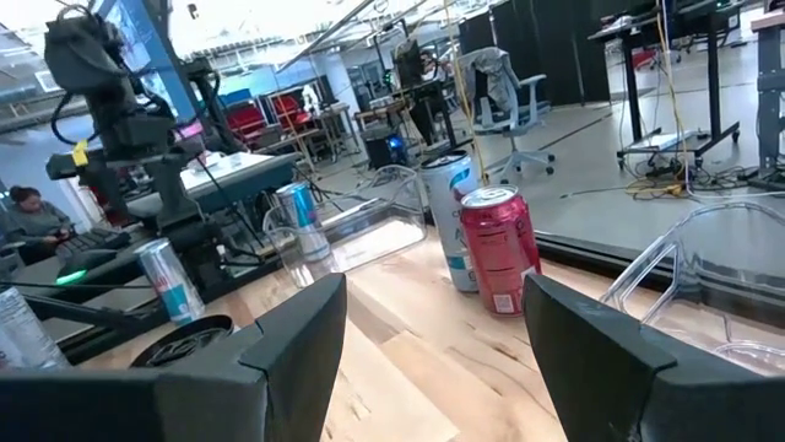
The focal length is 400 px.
the silver can at pixel 162,265 is the destination; in depth from the camera, the red can at pixel 494,213 goes farther
In this photo, the way the silver-blue can at pixel 296,198 must go, left or right, to reach the silver can at pixel 162,265 is left.
the depth move for the red can at pixel 494,213 to reach the silver-blue can at pixel 296,198, relative to the camera, is farther
If the robot picked up the red can at pixel 494,213, it would carry it to the silver can at pixel 162,265 by moving it to the left in the frame.
The silver can at pixel 162,265 is the target; the vertical direction the grey-white can at pixel 28,345 needs to travel in the image is up.
